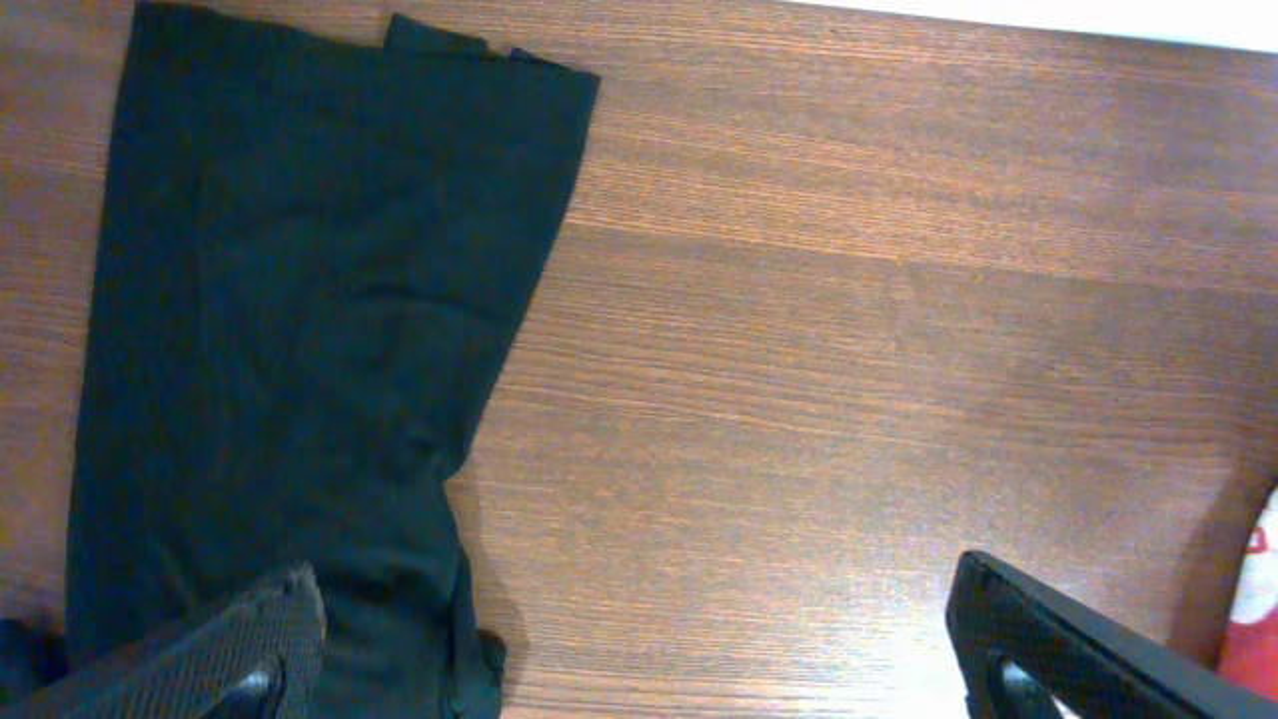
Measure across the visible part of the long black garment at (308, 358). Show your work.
Actual size ≈ 22.3 cm
Edge pixels: (91, 323), (489, 387)
Size in pixels = √((489 - 91)² + (387 - 323)²) = 403 px
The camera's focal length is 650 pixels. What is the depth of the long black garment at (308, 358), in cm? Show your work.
Distance from the camera = focal length · actual size / size in pixels = 650 · 22.3 / 403 = 36.0 cm
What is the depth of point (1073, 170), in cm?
38.2
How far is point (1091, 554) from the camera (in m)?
0.366
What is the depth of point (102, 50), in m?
0.371
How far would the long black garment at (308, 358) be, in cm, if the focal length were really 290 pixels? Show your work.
Distance from the camera = focal length · actual size / size in pixels = 290 · 22.3 / 403 = 16.0 cm
